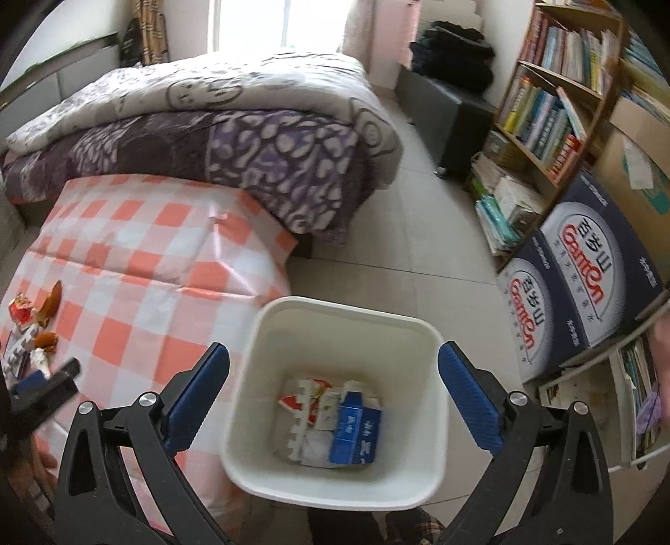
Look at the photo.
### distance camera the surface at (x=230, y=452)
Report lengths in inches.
Its depth is about 7 in.

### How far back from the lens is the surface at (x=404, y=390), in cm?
Depth: 35 cm.

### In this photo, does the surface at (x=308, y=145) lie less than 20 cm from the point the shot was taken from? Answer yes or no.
No

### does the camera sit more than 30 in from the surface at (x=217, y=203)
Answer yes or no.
No

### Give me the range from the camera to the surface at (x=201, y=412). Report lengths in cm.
It's 8 cm away.

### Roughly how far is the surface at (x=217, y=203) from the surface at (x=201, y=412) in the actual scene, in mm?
That's roughly 387 mm.

